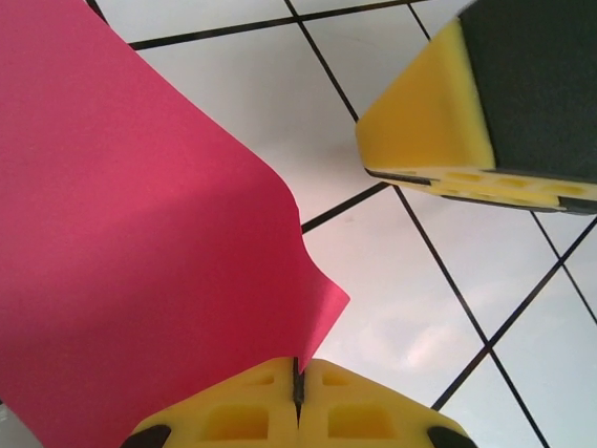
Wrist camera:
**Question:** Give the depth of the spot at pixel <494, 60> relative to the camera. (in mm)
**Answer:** Its depth is about 88 mm.

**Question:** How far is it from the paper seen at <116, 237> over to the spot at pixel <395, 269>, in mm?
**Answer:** Around 125 mm, point to point.

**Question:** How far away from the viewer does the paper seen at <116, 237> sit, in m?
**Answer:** Estimated at 0.140 m.

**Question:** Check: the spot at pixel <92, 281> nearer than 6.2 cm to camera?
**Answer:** no

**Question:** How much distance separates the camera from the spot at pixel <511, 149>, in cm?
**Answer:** That's 8.8 cm.

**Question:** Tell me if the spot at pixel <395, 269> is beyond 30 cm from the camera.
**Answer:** no

